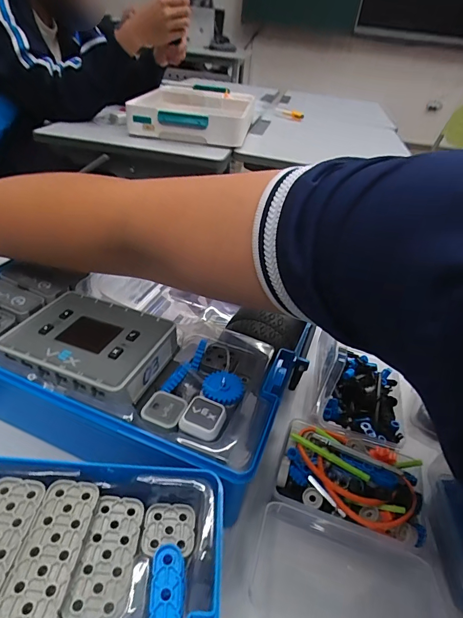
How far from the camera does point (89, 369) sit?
9.36 inches

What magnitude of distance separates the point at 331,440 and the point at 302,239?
0.508ft

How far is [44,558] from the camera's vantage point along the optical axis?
162 mm

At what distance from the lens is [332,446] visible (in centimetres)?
26.1

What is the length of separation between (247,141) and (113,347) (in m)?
1.016

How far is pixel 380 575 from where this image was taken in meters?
0.222

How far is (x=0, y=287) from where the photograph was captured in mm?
296

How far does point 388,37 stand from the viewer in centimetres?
175.3

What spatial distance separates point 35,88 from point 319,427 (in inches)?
42.93

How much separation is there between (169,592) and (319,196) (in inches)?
7.40

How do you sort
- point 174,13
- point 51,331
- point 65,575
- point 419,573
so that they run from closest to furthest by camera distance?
1. point 65,575
2. point 419,573
3. point 51,331
4. point 174,13

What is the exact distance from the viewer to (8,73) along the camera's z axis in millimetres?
944

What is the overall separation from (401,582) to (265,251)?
8.18 inches

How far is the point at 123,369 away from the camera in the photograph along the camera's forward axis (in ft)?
0.786

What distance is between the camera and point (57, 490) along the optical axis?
0.184 meters

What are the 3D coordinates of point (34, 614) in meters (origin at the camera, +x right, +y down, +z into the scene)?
(-0.077, 0.120, 0.148)

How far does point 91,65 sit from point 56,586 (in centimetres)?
107.9

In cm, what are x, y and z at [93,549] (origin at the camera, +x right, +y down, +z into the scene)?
(-6.3, 11.0, 17.2)

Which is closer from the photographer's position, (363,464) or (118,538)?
(118,538)

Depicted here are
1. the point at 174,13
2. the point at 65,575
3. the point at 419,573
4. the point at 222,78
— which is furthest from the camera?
the point at 222,78

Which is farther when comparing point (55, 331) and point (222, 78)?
point (222, 78)

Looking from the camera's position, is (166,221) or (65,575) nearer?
(65,575)

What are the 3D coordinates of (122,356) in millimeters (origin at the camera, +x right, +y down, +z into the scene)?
(-72, 32, 249)
